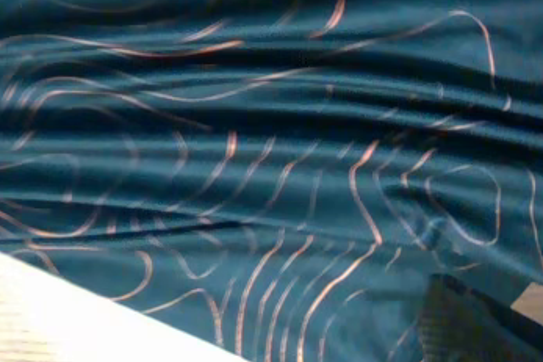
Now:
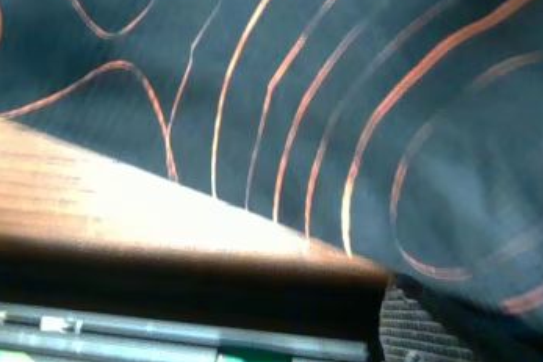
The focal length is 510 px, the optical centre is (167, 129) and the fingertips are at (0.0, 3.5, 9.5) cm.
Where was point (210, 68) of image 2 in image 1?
[239, 293]
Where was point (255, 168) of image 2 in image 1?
[258, 340]
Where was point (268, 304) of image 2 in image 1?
out of view
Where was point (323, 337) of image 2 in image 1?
out of view
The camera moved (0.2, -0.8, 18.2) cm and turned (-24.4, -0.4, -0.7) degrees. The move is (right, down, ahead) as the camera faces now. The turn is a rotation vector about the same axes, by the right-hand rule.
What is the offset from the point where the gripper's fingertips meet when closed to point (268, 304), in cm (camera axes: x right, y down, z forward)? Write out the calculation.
Match in image 1: out of view, so can't triangulate
Depth by eye ≈ 16.0 cm
Right of the camera = (x − centre x) × depth / focal length = (268 − 167) × 16.0 / 510 = 3.2 cm
Down from the camera = (y − centre y) × depth / focal length = (304 − 129) × 16.0 / 510 = 5.5 cm
Offset = (right, down, depth) − fingertips = (3.2, 5.5, 16.0) − (0.0, 3.5, 9.5) = (3.2, 2.0, 6.5) cm
If I closed now, would that point be between the fingertips? no
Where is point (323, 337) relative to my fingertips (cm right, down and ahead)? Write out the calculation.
Match in image 1: out of view, so can't triangulate
Depth by eye ≈ 14.8 cm
Right of the camera = (x − centre x) × depth / focal length = (323 − 167) × 14.8 / 510 = 4.5 cm
Down from the camera = (y − centre y) × depth / focal length = (337 − 129) × 14.8 / 510 = 6.0 cm
Offset = (right, down, depth) − fingertips = (4.5, 6.0, 14.8) − (0.0, 3.5, 9.5) = (4.5, 2.5, 5.3) cm
If I closed now, would that point be between the fingertips? no
